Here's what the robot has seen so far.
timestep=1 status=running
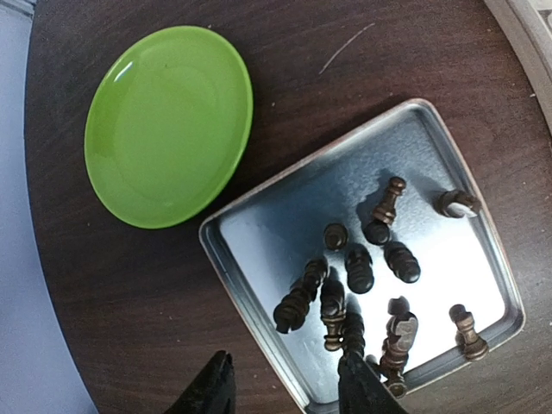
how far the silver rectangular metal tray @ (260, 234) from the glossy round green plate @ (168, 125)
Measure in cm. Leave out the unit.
10.5
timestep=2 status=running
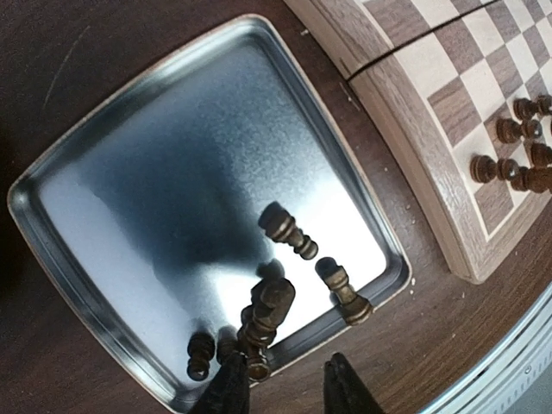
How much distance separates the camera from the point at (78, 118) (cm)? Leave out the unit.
12.4
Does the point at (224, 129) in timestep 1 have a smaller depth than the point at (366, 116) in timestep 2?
nope
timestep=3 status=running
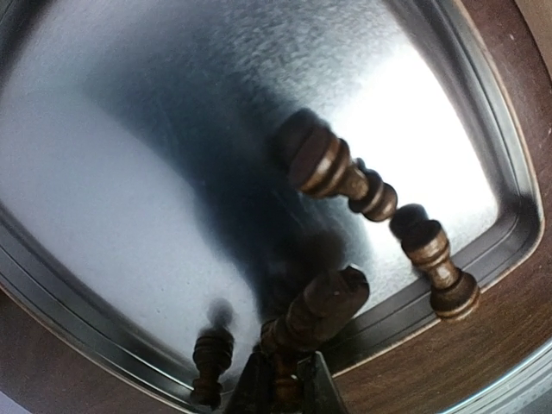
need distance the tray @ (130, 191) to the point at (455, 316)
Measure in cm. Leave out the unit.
10.4
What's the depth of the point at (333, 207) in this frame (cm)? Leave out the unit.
8.0
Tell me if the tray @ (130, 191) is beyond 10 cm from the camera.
nope
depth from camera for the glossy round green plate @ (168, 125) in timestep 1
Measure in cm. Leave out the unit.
19.6
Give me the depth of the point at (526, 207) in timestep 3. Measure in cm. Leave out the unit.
7.9
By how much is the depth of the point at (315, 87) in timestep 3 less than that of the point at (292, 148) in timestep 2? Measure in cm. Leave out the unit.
7.8
